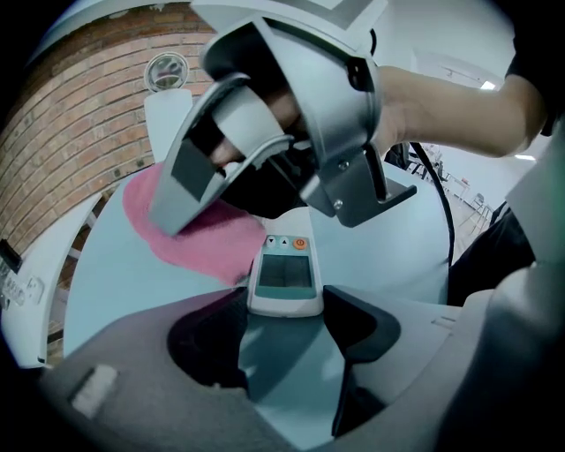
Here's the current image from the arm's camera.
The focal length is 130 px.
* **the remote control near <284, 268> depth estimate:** 0.087 m
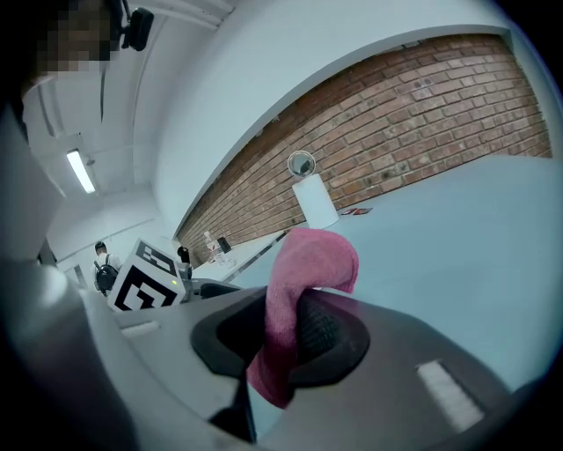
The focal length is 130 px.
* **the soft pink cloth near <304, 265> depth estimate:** 0.090 m
